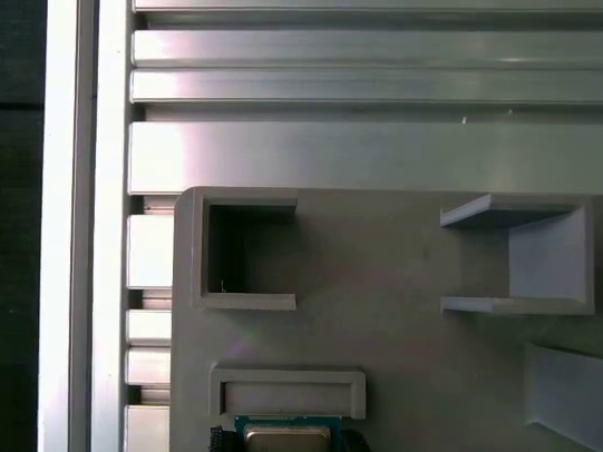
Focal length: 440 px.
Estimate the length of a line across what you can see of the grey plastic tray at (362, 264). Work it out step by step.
Actual span ≈ 14.8 cm
Opposite edges: (171, 353), (581, 364)
Span in the image = √((581 − 171)² + (364 − 353)²) = 410 px
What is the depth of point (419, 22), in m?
0.189
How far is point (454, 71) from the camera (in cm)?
18.6
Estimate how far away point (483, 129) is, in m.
0.184
